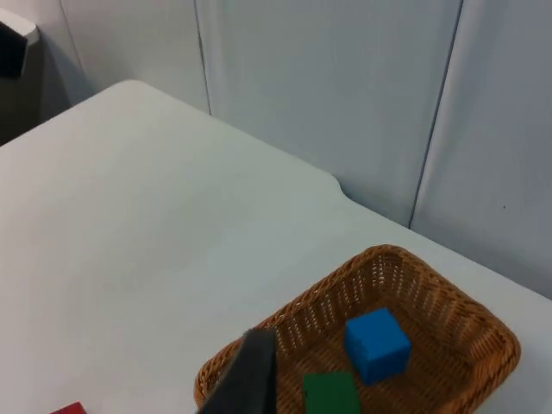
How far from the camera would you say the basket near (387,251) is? I'd estimate 61.8 cm.
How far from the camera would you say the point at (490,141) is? I'd estimate 60.6 cm.
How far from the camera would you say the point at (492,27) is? I'd estimate 53.0 cm.
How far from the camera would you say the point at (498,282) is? I'd estimate 66.5 cm.
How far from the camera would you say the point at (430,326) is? I'd estimate 60.4 cm.
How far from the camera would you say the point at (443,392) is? I'd estimate 55.2 cm.
